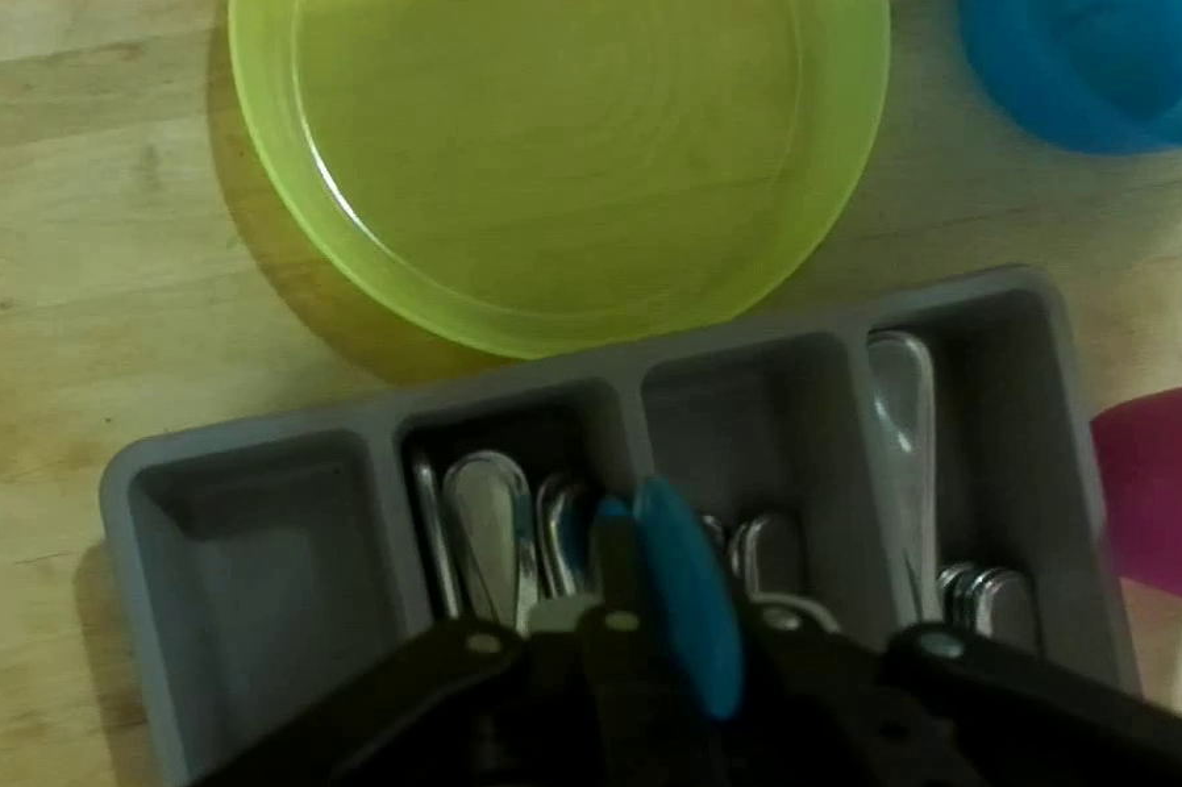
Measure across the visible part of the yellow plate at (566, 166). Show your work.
Real size ≈ 16.4 cm
Edge pixels: (271, 178), (857, 178)
Apparent size = 857 − 271 = 586 px
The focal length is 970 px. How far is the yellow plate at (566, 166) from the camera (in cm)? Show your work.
Distance from the camera = focal length × real size ÷ apparent size = 970 × 16.4 ÷ 586 = 27.1 cm
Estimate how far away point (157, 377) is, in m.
0.28
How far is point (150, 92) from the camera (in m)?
0.27
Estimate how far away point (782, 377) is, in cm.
28.0
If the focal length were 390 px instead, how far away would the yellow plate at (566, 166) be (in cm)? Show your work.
Distance from the camera = focal length × real size ÷ apparent size = 390 × 16.4 ÷ 586 = 10.9 cm
